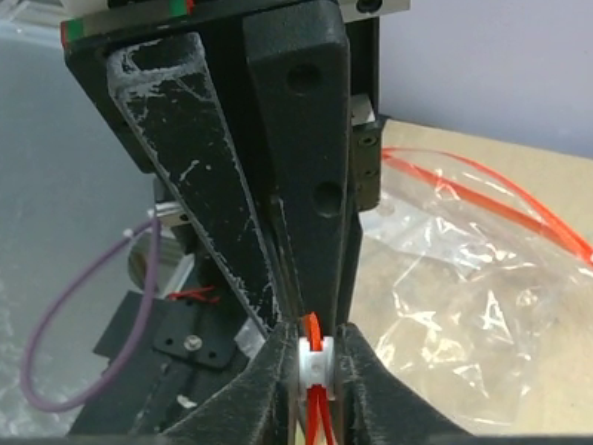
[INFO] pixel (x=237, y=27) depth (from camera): 0.13 meters
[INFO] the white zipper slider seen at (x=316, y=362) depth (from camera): 0.15 meters
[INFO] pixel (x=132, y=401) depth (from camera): 0.46 meters
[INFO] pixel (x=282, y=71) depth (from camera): 0.12 meters
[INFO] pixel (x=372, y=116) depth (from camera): 0.17 meters
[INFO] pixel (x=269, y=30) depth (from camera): 0.12 meters
